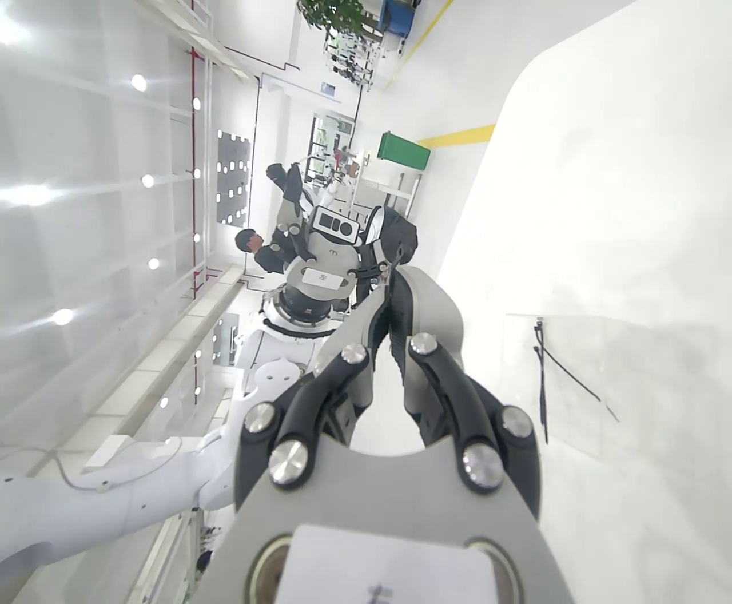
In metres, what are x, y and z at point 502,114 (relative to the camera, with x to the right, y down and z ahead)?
(0.177, -0.259, 0.393)

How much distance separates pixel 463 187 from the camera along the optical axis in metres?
1.79

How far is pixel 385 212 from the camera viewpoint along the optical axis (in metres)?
2.83

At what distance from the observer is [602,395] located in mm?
193

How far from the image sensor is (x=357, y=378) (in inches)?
3.14

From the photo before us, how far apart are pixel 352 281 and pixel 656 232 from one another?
25.0 cm

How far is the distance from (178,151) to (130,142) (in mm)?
1067

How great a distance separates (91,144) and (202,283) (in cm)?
310.2

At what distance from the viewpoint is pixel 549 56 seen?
1.062ft

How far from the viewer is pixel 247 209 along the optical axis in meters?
5.77

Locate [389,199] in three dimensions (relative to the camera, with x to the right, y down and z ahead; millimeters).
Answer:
(15, -1135, 3502)

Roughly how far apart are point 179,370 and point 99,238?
2399 millimetres

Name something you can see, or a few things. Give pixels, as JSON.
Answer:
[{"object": "clear sheet", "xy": [606, 355]}]

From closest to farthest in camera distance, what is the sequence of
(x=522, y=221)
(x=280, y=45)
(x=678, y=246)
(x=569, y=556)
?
(x=678, y=246), (x=569, y=556), (x=522, y=221), (x=280, y=45)

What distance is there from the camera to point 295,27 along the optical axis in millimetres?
5108

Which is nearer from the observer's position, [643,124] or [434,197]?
[643,124]

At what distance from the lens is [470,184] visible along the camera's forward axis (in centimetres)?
169.8
